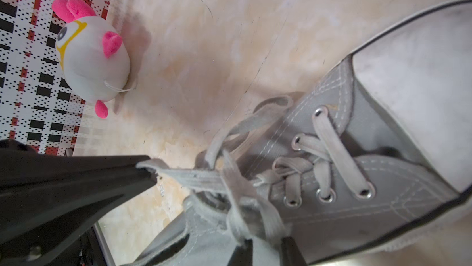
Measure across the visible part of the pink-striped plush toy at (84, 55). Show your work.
Real size ≈ 9.3 cm
Opposite edges: (60, 65), (121, 41)
Apparent size = √((121 - 60)² + (65 - 41)²) = 66 px
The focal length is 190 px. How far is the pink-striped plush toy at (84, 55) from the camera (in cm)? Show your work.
Distance = focal length · real size / apparent size = 190 · 9.3 / 66 = 26.8 cm
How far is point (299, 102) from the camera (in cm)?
10.7
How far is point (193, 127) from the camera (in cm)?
22.2
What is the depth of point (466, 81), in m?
0.071
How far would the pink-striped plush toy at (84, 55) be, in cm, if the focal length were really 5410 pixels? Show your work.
Distance = focal length · real size / apparent size = 5410 · 9.3 / 66 = 762.3 cm
